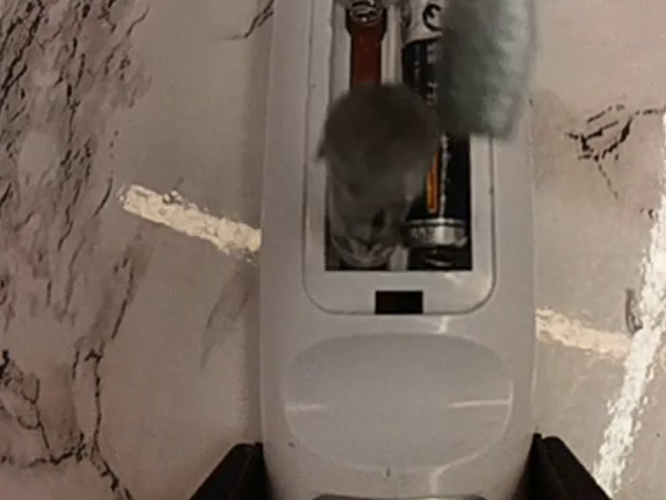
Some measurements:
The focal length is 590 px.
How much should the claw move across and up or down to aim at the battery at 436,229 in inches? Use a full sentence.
Lining the jaws up with the battery at 436,229 requires a translation of 0.2 in right and 1.7 in up.
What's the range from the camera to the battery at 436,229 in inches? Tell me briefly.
The battery at 436,229 sits 3.4 in from the camera.
